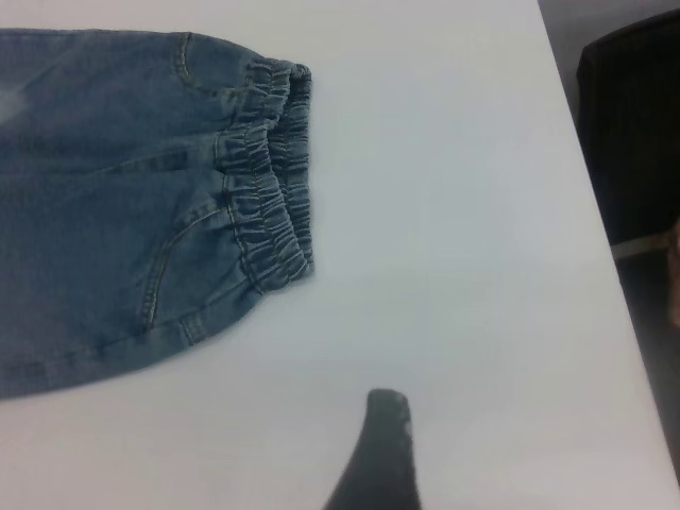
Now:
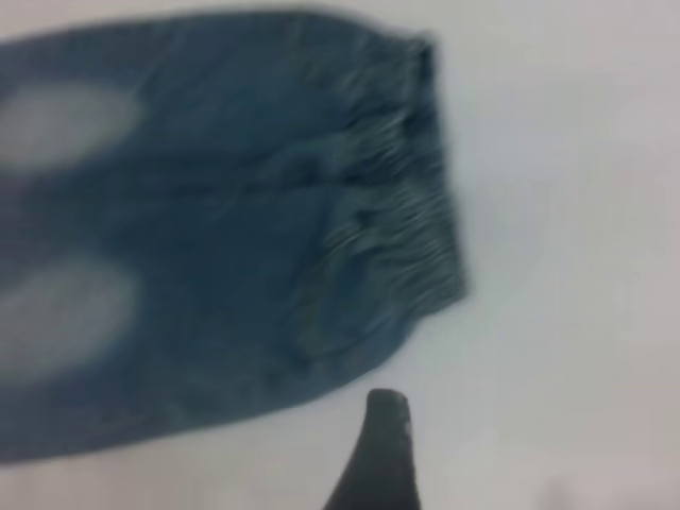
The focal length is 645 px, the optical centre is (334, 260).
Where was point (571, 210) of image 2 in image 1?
[408, 213]
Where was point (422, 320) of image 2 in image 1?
[265, 294]
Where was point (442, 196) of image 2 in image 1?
[299, 188]
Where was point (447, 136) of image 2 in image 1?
[310, 145]
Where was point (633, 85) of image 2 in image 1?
[467, 124]
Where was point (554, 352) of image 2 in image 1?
[382, 326]
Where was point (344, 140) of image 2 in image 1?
[215, 137]
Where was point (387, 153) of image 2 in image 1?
[253, 151]
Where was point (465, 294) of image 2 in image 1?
[309, 274]
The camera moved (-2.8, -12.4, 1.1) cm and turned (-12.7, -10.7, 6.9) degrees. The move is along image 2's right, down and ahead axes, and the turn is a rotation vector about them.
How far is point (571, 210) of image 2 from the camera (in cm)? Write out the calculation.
Match in image 1: (408, 213)
Lens distortion: small
Without the rotation = (408, 213) rotated by (12.7, 10.7, -6.9) degrees = (525, 42)
Shift in y = 42 - 210 = -168 px
Pixels from centre = 42 - 260 = -218 px
Depth = (focal length · move down - pixels from centre · move ahead) / shift = (645 · (-12.4) - (-218) · 1.1) / (-168) = (-7998 - (-239.8)) / (-168) = -7758.2 / (-168) = 46.2 cm
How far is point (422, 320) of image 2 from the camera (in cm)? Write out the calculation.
Match in image 1: (265, 294)
Lens distortion: small
Without the rotation = (265, 294) rotated by (12.7, 10.7, -6.9) degrees = (382, 151)
Shift in y = 151 - 320 = -169 px
Pixels from centre = 151 - 260 = -109 px
Depth = (focal length · move down - pixels from centre · move ahead) / shift = (645 · (-12.4) - (-109) · 1.1) / (-169) = (-7998 - (-119.9)) / (-169) = -7878.1 / (-169) = 46.6 cm
